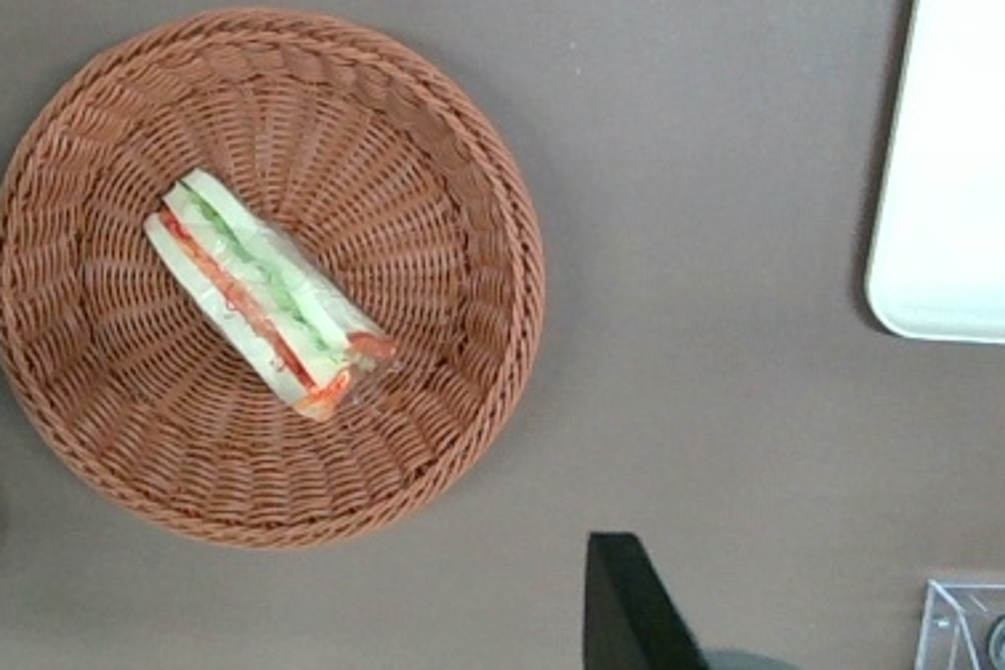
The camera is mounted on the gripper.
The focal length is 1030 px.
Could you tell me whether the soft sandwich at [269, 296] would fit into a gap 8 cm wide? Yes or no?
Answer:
yes
